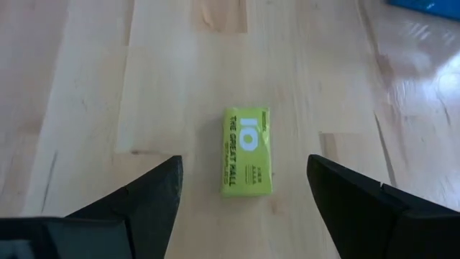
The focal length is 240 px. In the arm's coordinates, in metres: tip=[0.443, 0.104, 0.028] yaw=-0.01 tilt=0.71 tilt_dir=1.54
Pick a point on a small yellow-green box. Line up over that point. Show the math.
Small yellow-green box: pixel (246, 150)
Spot straight below the gripper: (247, 176)
Gap right in the picture ≈ 0.000 m
Gap up in the picture ≈ 0.014 m
Picture right, in the arm's axes = (cos(yaw), sin(yaw)) = (cos(-0.01), sin(-0.01)) = (1.000, -0.010)
Picture up, in the arm's axes = (-sin(yaw), cos(yaw)) = (0.010, 1.000)
Move = gap right × picture right + gap up × picture up = 0.000 × (1.000, -0.010) + 0.014 × (0.010, 1.000) = (0.000, 0.014) m
Goal = tip + move = (0.443, 0.104) + (0.000, 0.014) = (0.443, 0.118) m
Length of the move = √(0.000² + 0.014²) = 0.014 m
Already lined up (within 0.02 m)? 0.014 < 0.02, so yes
